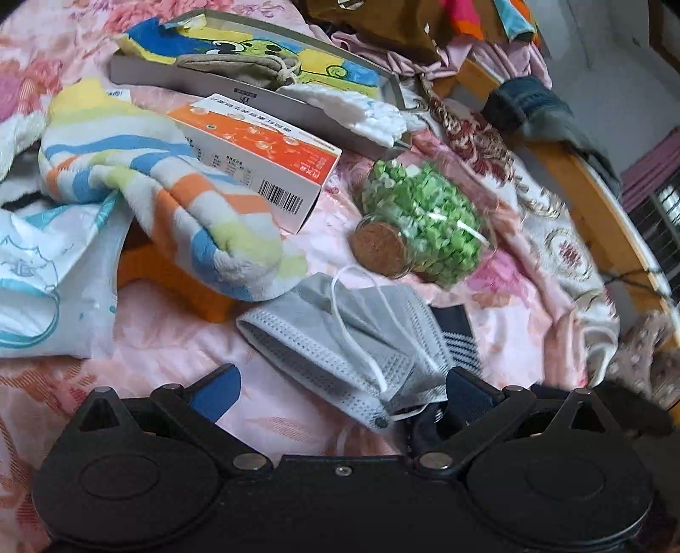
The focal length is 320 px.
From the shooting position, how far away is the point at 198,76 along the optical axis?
23.2 centimetres

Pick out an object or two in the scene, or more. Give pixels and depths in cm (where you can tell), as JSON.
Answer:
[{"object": "striped fluffy sock", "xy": [170, 192], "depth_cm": 8.1}, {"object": "shallow tray", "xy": [238, 85], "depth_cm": 24.4}, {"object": "grey face mask", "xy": [349, 336], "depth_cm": 13.6}, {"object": "orange block", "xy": [170, 281], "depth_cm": 14.5}, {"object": "wooden bed rail", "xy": [595, 204], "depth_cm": 37.5}, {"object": "white printed bag", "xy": [47, 281]}]

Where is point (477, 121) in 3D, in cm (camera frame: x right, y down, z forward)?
(21.0, -26.9, 41.4)

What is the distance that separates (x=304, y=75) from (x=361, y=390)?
42.2 centimetres

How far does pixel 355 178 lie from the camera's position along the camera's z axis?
1.012 ft

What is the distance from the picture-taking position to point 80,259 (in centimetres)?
7.8

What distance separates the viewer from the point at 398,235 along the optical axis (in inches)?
9.16

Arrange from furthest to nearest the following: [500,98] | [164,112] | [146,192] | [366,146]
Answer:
1. [500,98]
2. [366,146]
3. [164,112]
4. [146,192]

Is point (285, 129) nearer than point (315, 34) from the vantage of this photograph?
Yes

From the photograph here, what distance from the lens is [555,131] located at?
1.192 feet

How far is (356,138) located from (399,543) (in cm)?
31.8

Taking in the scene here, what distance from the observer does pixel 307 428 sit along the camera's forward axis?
0.142m

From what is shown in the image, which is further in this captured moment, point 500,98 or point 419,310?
point 500,98

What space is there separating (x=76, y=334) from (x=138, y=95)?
0.262 m

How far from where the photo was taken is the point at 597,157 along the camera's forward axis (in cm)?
37.8

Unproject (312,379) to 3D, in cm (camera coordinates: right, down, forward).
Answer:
(-1.4, 3.9, 14.1)

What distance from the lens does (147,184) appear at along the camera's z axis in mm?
81
